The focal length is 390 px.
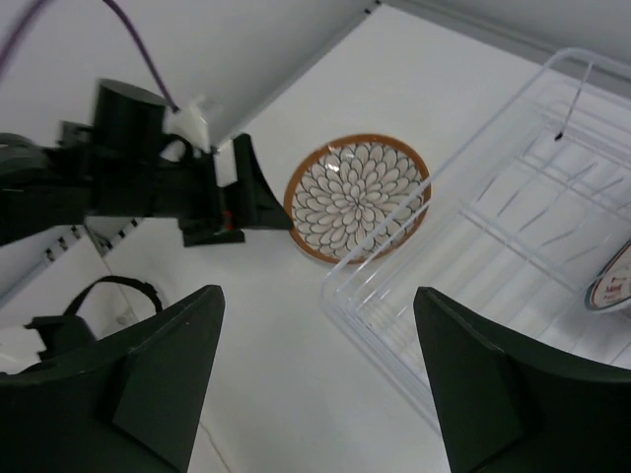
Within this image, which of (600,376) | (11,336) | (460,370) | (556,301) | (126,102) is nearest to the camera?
(600,376)

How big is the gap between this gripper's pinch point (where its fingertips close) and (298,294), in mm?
381

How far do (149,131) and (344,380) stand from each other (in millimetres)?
339

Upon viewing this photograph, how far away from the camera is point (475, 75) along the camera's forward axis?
0.598m

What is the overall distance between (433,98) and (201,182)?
1.297 feet

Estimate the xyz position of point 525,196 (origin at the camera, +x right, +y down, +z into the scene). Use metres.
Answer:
(0.259, -0.057, 0.492)

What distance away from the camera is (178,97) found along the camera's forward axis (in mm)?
723

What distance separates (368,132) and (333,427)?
423 mm

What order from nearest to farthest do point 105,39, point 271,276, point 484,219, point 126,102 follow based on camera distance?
point 126,102 < point 484,219 < point 271,276 < point 105,39

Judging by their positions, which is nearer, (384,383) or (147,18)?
(384,383)

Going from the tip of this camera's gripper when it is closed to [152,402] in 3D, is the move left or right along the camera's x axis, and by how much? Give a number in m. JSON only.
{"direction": "left", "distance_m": 0.037}

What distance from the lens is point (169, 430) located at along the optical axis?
10.0 centimetres

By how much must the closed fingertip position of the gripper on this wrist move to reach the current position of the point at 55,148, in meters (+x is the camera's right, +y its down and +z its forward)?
(-0.219, -0.099, 0.170)

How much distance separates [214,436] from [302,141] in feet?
1.475

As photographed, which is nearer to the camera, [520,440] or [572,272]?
[520,440]

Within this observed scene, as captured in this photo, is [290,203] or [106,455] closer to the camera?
[106,455]

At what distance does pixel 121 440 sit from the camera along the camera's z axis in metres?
0.077

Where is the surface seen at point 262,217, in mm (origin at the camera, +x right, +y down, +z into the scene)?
(-65, -26, 421)

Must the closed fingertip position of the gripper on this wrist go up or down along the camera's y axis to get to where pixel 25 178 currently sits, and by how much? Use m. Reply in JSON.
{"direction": "up", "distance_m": 0.068}

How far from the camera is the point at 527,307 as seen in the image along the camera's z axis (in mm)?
436

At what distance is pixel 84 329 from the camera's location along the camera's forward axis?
44.1 centimetres

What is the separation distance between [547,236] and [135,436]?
1.617 ft

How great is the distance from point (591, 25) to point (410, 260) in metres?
0.437

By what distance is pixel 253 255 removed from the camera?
0.572 metres

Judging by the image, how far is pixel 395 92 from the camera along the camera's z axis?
629 mm

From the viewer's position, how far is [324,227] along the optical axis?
547 millimetres

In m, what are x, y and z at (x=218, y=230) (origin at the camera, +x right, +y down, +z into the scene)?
(-0.108, -0.012, 0.402)
